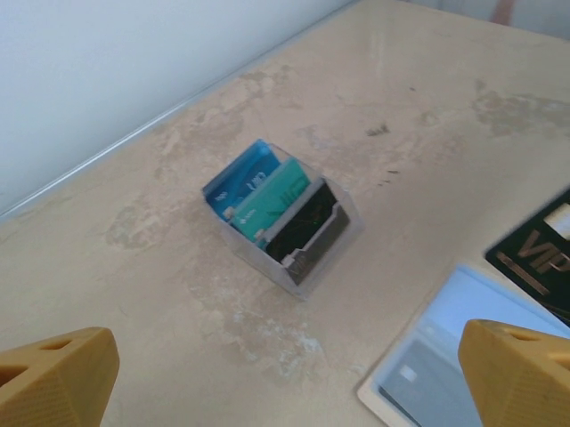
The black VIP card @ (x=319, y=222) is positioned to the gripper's right.
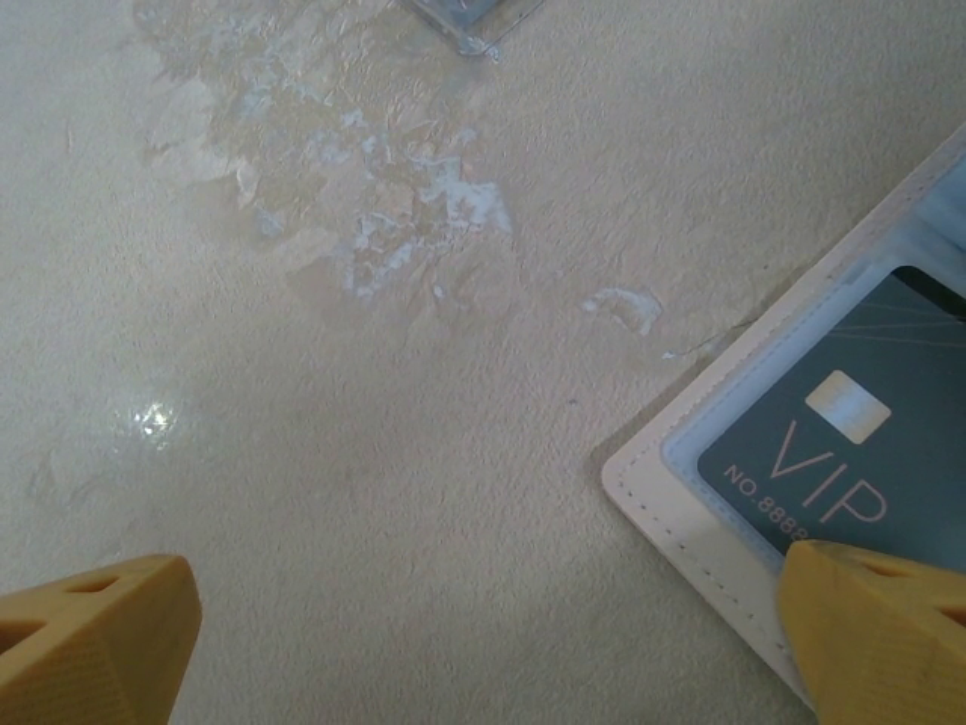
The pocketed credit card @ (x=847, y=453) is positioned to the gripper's right.
